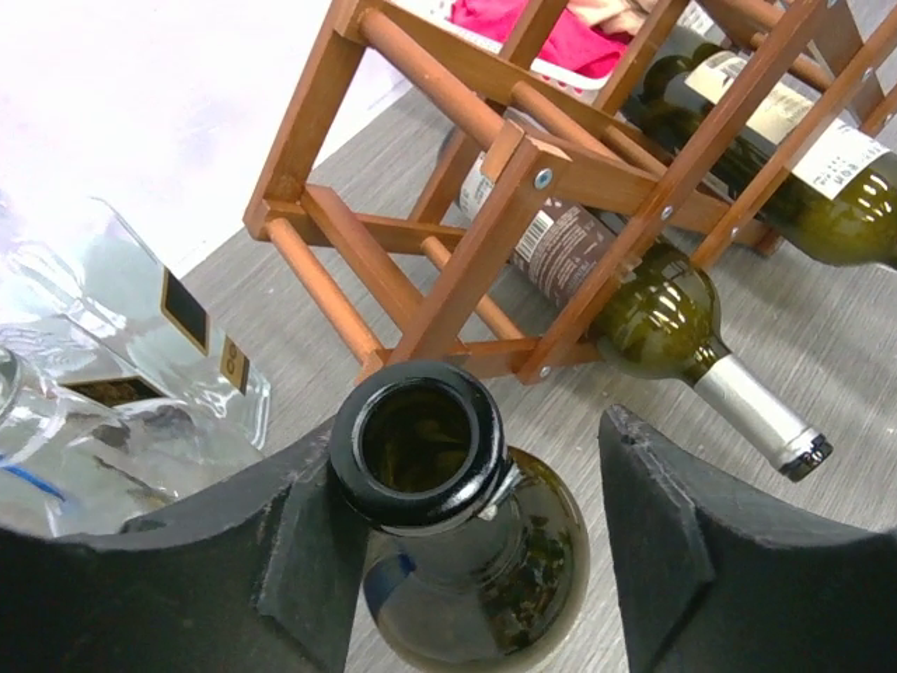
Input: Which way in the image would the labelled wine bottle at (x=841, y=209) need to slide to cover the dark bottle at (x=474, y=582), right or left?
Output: left
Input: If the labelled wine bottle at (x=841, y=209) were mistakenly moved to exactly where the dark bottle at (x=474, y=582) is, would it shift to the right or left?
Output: left
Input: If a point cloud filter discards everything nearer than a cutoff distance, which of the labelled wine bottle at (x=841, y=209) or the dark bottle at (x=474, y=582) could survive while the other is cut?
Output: the labelled wine bottle
